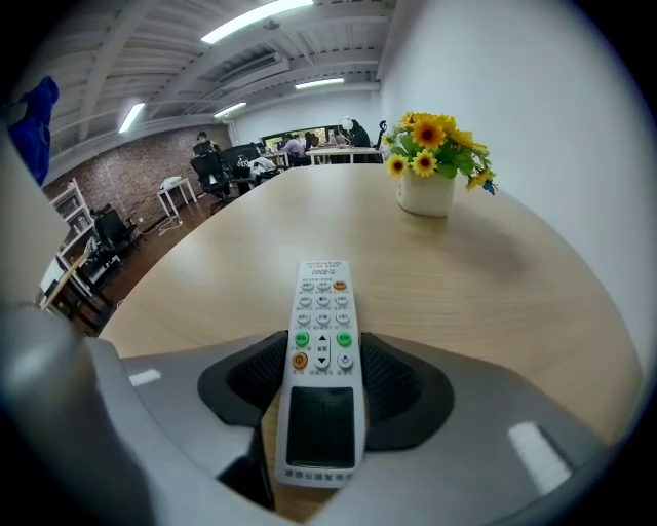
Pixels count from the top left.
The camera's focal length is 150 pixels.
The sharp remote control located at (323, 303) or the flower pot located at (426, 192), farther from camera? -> the flower pot
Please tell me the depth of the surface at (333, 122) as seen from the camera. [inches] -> approximately 146.0 inches
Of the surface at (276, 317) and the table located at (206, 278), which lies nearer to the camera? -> the surface at (276, 317)
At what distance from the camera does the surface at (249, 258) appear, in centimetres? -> approximately 17.7 centimetres
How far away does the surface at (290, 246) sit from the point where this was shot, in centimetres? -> approximately 18.8 centimetres
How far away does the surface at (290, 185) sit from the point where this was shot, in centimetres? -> approximately 44.0 centimetres
